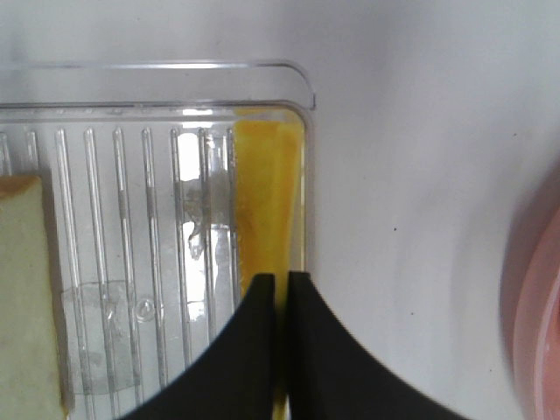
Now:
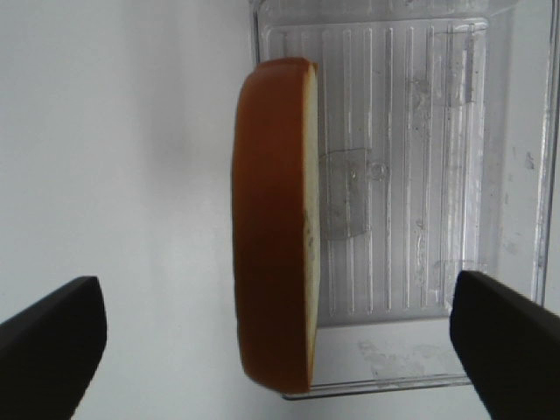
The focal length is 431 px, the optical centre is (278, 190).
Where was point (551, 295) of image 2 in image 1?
out of view
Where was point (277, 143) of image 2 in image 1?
out of view
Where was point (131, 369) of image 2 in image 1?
out of view
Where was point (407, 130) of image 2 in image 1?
[181, 258]
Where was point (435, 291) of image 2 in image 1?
out of view
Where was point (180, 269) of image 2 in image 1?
out of view
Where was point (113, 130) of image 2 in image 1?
out of view
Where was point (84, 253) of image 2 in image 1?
out of view
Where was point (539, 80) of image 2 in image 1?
[355, 198]
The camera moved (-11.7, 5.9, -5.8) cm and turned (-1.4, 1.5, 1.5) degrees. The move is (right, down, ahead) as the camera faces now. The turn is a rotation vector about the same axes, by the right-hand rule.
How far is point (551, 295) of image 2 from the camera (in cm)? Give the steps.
In image 1: out of view, so can't triangulate
Estimated depth ≈ 26.7 cm
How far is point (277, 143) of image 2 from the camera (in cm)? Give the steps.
In image 1: out of view, so can't triangulate
Estimated depth ≈ 10.7 cm
